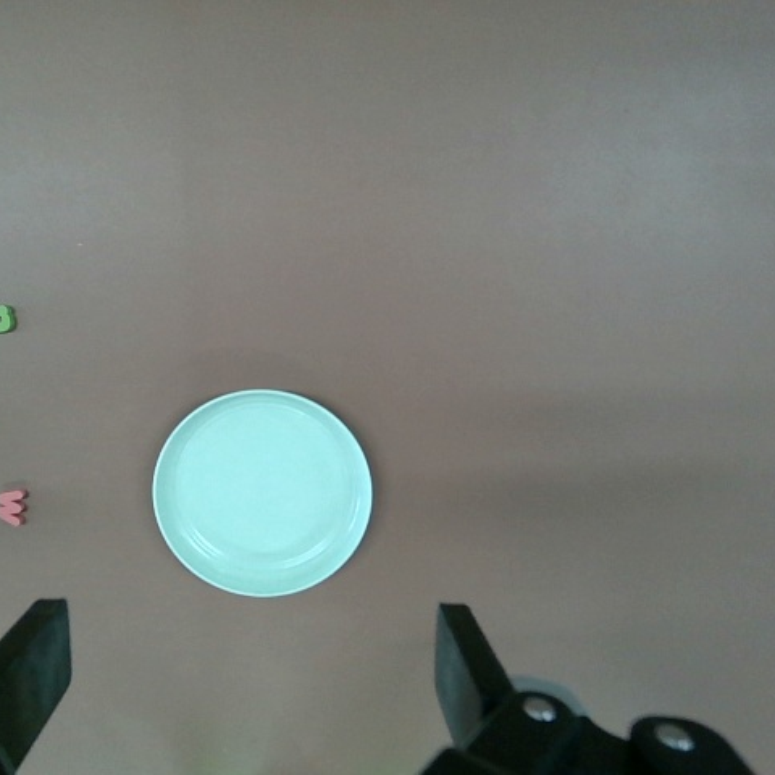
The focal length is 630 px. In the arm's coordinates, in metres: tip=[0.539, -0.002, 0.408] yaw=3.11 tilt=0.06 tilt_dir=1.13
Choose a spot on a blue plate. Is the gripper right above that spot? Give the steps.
Blue plate: at (260, 485)
Going straight down, the gripper lands at: (293, 379)
Error right in the image: about -0.031 m
Error up in the image: about -0.099 m
Image right, in the arm's axes = (cos(yaw), sin(yaw)) = (cos(3.11), sin(3.11)) = (-1.000, 0.032)
Image up, in the arm's axes = (-sin(yaw), cos(yaw)) = (-0.032, -1.000)
Move = error right * image right + error up * image up = -0.031 * (-1.000, 0.032) + (-0.099) * (-0.032, -1.000) = (0.034, 0.098) m
Target = tip + move = (0.539, -0.002) + (0.034, 0.098) = (0.573, 0.096) m
Distance to move = sqrt(0.034^2 + 0.098^2) = 0.104 m
Lined up (within 0.02 m)? 0.104 >= 0.02, so no
